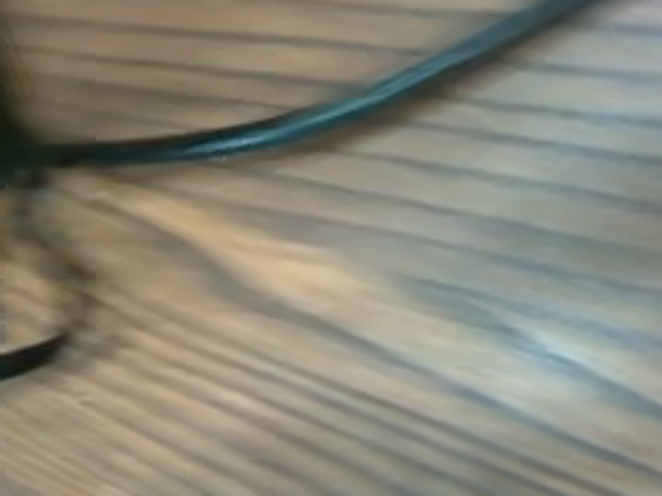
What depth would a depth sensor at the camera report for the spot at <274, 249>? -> 18.4 centimeters
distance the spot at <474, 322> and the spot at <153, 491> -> 7.8 centimeters
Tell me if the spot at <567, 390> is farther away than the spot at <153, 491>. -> No
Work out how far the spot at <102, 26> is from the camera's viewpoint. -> 20.1 centimeters
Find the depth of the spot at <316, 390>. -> 17.9 centimeters
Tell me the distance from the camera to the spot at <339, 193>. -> 18.0 centimeters
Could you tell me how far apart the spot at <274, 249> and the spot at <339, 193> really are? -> 1.7 centimeters
